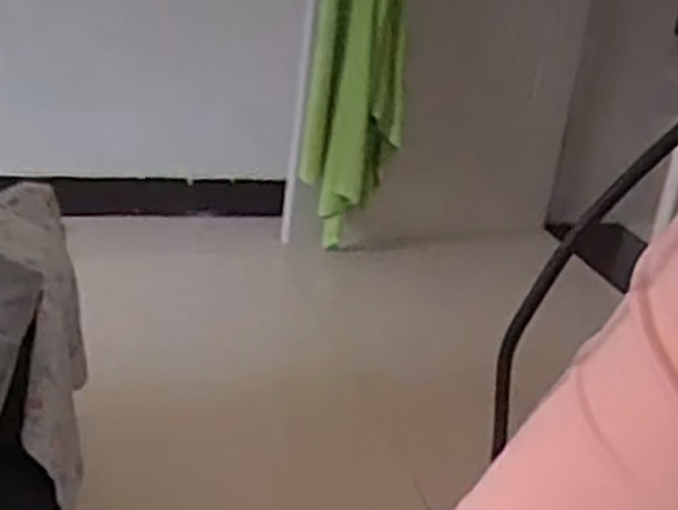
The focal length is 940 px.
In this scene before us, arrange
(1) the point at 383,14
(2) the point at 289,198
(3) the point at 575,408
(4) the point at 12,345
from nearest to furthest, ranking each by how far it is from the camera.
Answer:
(3) the point at 575,408 → (4) the point at 12,345 → (1) the point at 383,14 → (2) the point at 289,198

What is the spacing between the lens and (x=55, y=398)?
921mm

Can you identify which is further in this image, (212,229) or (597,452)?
(212,229)

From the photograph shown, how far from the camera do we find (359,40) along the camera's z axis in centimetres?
184.7

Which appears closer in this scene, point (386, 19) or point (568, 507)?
point (568, 507)

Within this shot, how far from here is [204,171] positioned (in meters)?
2.425

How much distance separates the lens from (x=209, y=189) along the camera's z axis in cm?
231.0

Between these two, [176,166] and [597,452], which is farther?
[176,166]

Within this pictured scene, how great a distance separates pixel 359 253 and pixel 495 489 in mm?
2012

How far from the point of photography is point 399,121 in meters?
2.084

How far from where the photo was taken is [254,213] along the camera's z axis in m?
2.428

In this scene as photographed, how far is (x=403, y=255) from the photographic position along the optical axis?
2.421 meters

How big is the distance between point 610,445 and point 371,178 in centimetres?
193.3

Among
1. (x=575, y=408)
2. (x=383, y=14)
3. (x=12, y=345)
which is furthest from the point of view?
(x=383, y=14)

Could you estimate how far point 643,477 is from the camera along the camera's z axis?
0.896 feet

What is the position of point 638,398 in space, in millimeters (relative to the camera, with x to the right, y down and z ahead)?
(88, 42, 276)

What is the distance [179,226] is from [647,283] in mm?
2132

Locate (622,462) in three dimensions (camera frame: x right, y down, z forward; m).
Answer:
(0.082, 0.060, 0.275)

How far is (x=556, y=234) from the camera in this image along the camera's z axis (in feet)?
8.899

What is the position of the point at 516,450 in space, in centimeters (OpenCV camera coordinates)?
(6.3, 6.8, 33.2)

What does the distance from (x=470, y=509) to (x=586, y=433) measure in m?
0.073

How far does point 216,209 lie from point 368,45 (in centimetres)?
69.3
